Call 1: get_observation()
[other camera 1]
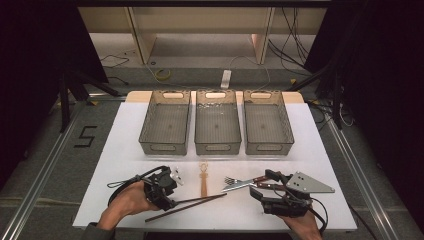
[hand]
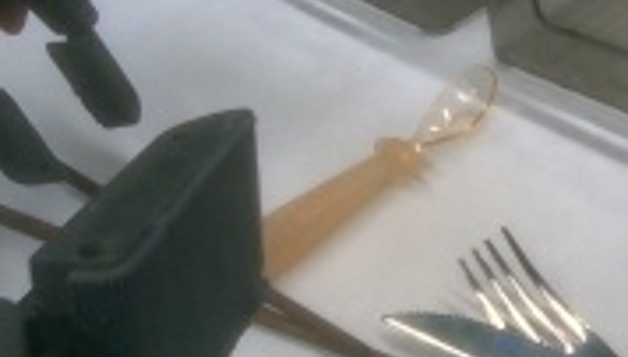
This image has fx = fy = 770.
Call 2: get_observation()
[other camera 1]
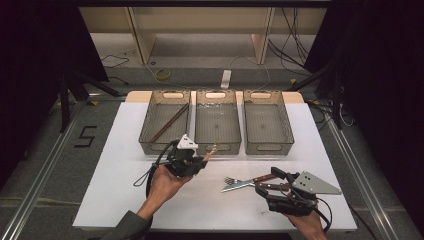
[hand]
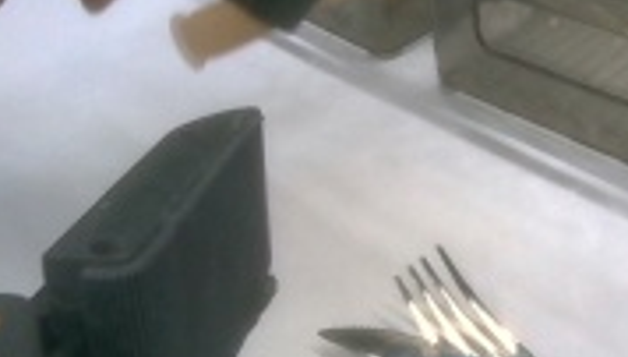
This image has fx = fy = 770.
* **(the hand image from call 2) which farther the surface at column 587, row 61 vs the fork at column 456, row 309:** the surface at column 587, row 61
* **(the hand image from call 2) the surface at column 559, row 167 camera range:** 301 millimetres
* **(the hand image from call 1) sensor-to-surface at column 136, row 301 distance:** 70 millimetres
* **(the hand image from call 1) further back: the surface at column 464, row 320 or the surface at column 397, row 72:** the surface at column 397, row 72
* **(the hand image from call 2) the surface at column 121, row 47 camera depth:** 457 millimetres
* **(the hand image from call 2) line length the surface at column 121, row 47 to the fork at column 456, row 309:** 279 millimetres
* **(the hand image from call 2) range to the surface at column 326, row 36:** 424 millimetres
